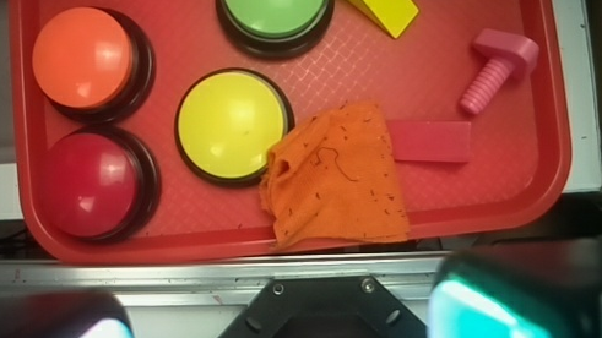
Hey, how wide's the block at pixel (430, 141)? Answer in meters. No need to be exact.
~0.03 meters

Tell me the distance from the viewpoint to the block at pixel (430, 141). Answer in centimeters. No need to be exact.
~29 centimeters

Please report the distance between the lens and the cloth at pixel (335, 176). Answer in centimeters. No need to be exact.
~27 centimeters

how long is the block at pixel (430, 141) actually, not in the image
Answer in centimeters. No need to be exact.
~5 centimeters

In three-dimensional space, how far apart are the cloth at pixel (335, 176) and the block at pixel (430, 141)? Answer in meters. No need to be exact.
~0.08 meters

